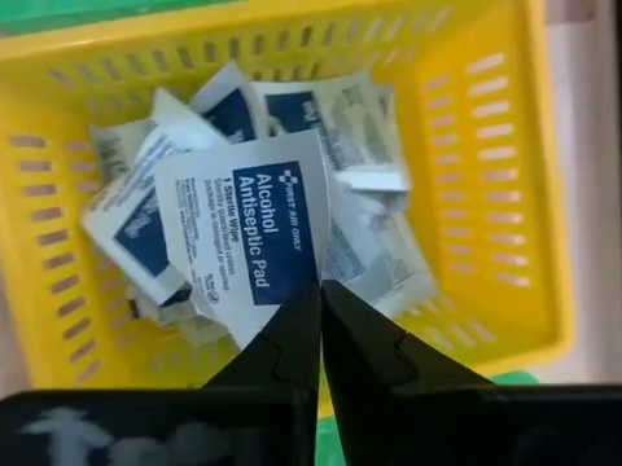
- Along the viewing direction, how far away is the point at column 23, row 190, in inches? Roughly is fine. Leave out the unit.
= 4
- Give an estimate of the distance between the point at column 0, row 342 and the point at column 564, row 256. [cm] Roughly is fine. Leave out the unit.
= 20
